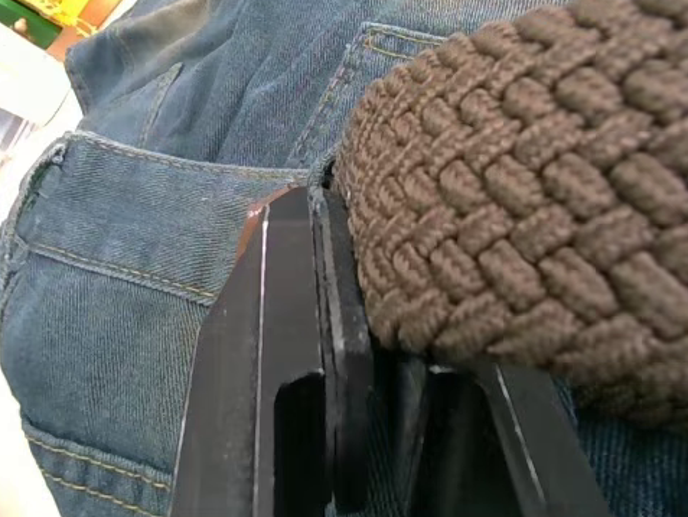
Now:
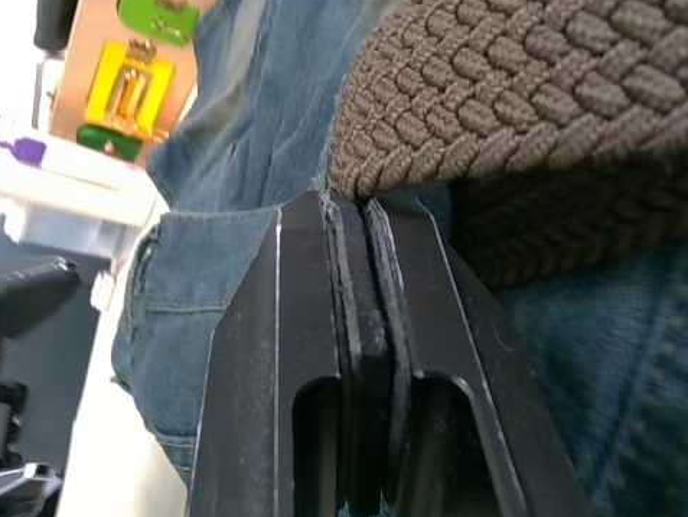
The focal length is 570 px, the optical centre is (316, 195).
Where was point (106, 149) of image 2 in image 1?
[16, 26]
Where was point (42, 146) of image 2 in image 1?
out of view
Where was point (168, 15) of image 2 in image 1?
out of view
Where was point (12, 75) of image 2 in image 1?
out of view
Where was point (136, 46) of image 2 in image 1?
out of view
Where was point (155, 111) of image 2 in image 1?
out of view
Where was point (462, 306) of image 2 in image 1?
on the gripper
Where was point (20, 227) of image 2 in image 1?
out of view
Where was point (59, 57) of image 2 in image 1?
out of view
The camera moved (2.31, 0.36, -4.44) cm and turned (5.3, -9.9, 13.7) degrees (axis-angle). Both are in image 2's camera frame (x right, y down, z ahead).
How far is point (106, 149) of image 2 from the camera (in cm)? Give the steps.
Match in image 1: (16, 26)
Lens distortion: small
With the camera's turn undone = (16, 26) rotated by (-5.3, 9.9, -13.7) degrees = (113, 149)
Disparity in x = 113 − 106 = 7 px, too small to triangulate
Estimated depth ≈ 67.5 cm
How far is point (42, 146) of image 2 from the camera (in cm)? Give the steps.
Match in image 1: out of view, so can't triangulate
Estimated depth ≈ 60.1 cm
